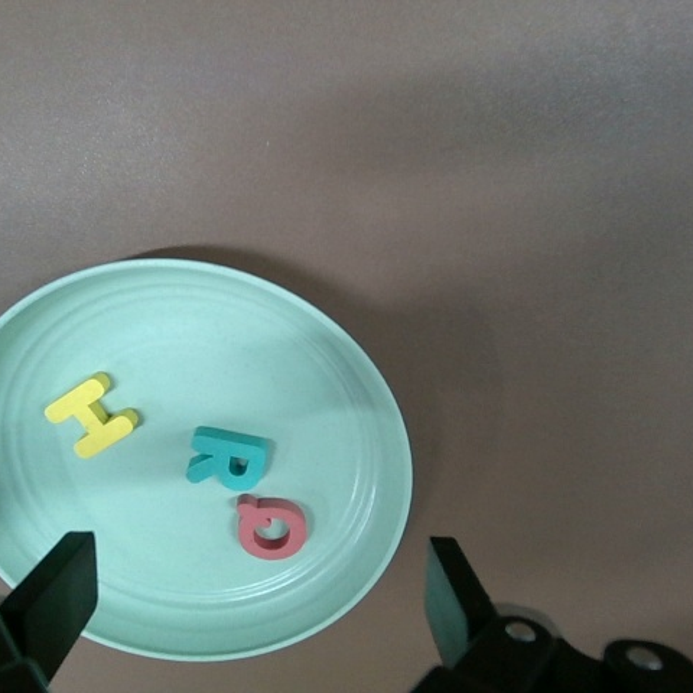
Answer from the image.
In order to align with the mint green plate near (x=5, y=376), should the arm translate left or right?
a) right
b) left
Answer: b
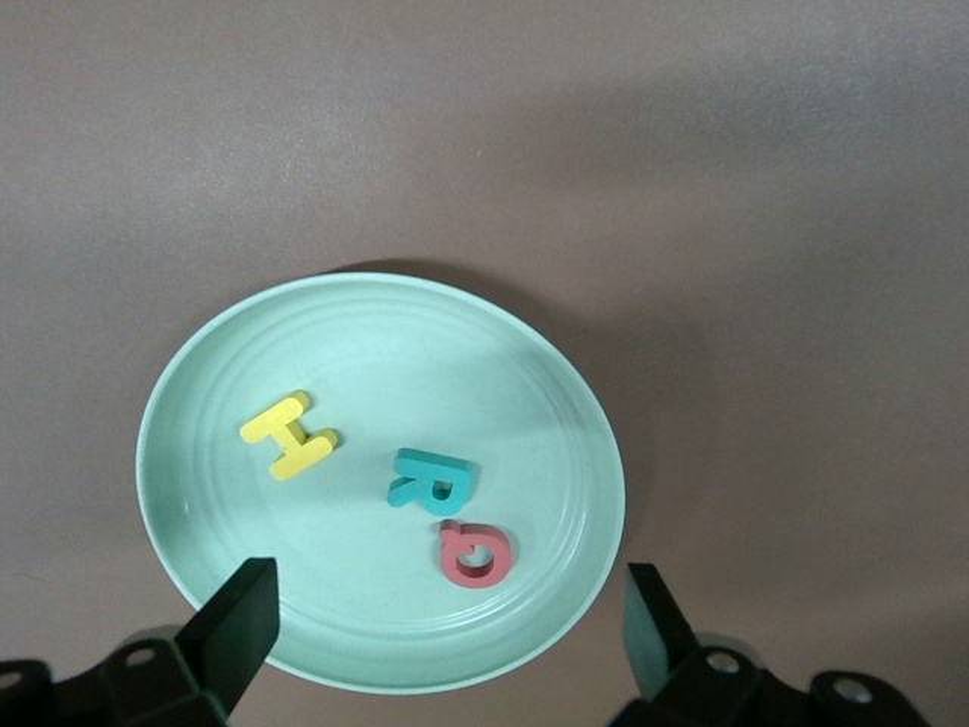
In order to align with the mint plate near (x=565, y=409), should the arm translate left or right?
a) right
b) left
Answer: a
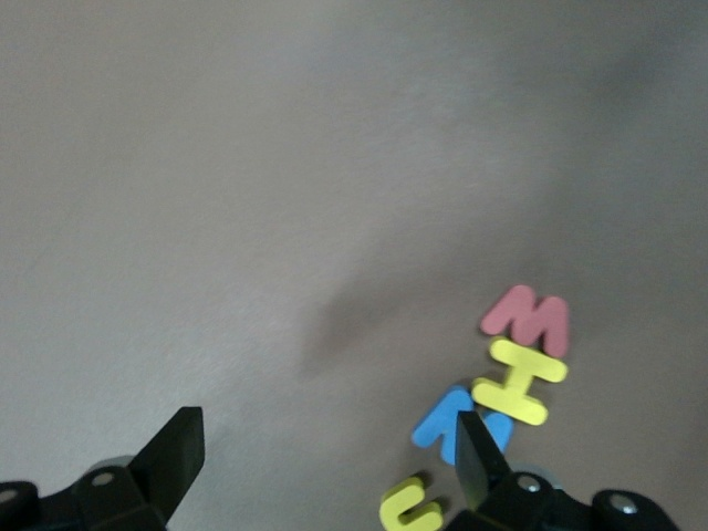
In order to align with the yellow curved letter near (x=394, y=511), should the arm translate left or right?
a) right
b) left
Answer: a
